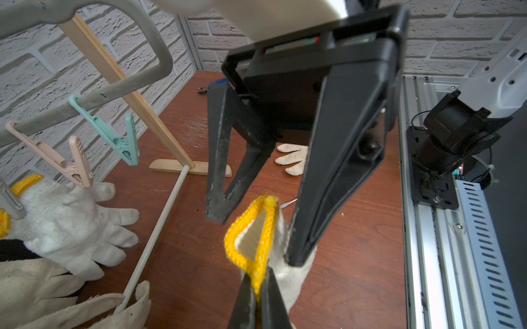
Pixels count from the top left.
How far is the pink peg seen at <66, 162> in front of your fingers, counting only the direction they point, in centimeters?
11.7
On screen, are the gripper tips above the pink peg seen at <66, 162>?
no
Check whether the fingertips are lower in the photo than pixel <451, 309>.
no
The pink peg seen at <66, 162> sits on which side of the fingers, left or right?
left
